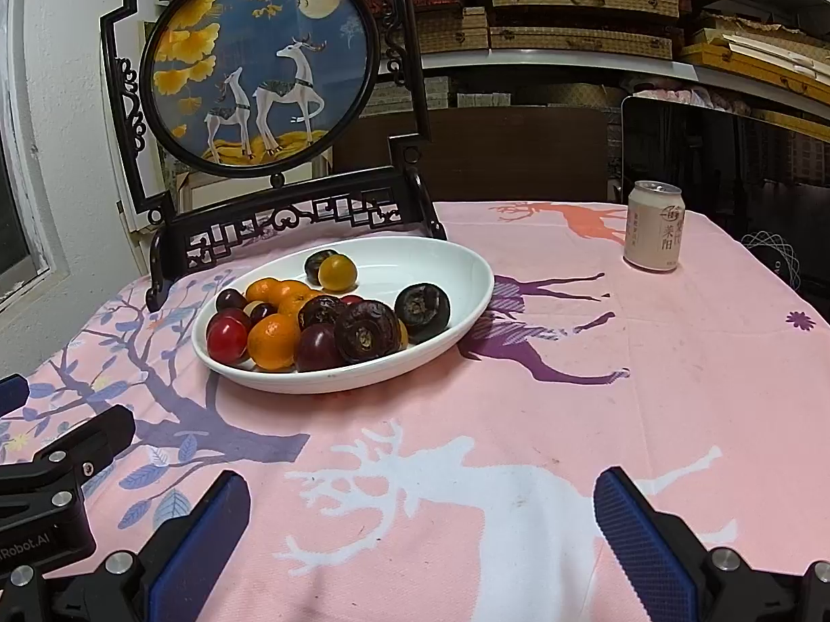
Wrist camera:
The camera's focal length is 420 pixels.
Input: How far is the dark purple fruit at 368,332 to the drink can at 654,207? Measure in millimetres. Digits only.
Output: 318
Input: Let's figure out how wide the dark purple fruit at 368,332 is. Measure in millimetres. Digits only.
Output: 39
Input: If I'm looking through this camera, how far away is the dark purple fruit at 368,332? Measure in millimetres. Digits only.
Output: 243
